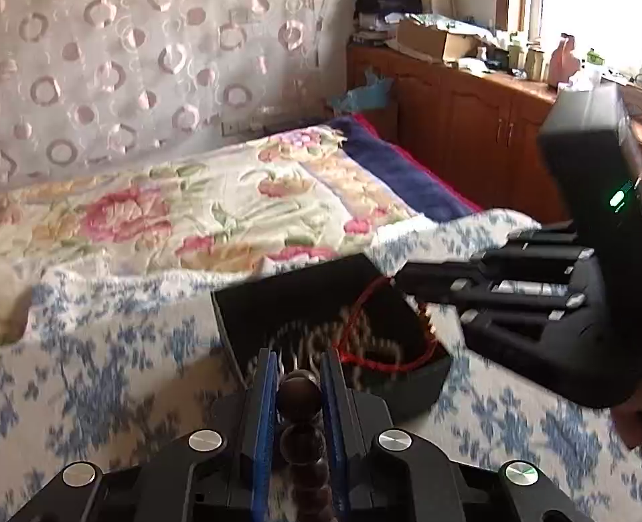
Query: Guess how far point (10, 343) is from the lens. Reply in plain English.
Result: 63.2 cm.
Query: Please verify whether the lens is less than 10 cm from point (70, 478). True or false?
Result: True
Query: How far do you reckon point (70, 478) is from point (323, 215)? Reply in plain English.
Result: Somewhere around 98.5 cm.
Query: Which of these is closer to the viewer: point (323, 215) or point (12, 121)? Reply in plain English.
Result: Point (323, 215) is the nearer one.
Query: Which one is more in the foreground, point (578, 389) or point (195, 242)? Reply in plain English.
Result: Point (578, 389).
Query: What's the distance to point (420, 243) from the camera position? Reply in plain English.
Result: Its depth is about 44.3 cm.
